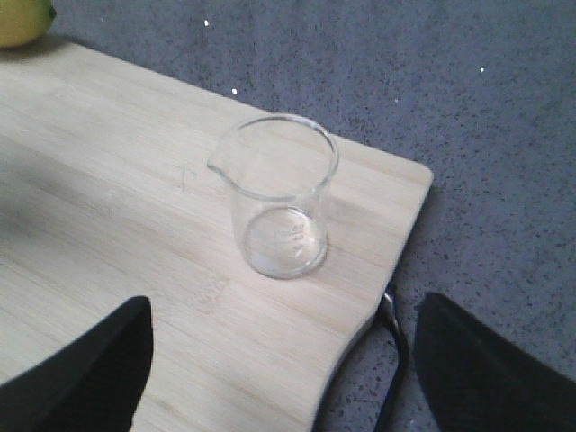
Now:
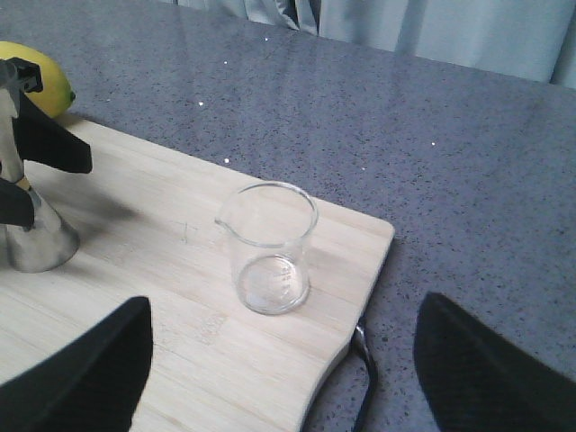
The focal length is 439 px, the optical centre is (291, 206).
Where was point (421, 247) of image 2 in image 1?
[464, 197]
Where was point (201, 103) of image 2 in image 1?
[206, 23]
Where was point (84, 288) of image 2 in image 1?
[64, 243]
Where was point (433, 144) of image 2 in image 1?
[481, 70]
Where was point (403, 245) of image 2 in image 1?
[442, 194]
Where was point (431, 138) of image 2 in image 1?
[479, 62]
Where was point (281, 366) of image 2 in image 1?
[292, 342]
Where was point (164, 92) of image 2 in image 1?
[164, 10]
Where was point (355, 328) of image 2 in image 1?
[383, 296]
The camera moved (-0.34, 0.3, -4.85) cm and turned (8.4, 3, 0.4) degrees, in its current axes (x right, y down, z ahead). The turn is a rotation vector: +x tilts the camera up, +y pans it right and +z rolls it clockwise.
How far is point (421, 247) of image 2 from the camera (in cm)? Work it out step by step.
Match in image 1: (464, 197)
Lens distortion: small
With the camera's turn undone = (464, 197) rotated by (-8.4, -3, -0.4) degrees = (439, 260)
Disparity in x = 439 - 421 = 18 px
Pixels from centre = 439 - 291 = 148 px
Depth = (focal length * move right - pixels from centre * move ahead) / disparity = (439 * (-0.34) - 148 * (-4.85)) / 18 = (-149.26 - (-717.8)) / 18 = 568.54 / 18 = 31.6 cm
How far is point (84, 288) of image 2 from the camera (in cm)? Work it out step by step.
Match in image 1: (64, 243)
Lens distortion: small
With the camera's turn undone = (64, 243) rotated by (-8.4, -3, -0.4) degrees = (28, 313)
Disparity in x = 28 - 84 = -56 px
Pixels from centre = 28 - 291 = -263 px
Depth = (focal length * move right - pixels from centre * move ahead) / disparity = (439 * (-0.34) - (-263) * (-4.85)) / (-56) = (-149.26 - 1275.55) / (-56) = -1424.81 / (-56) = 25.4 cm
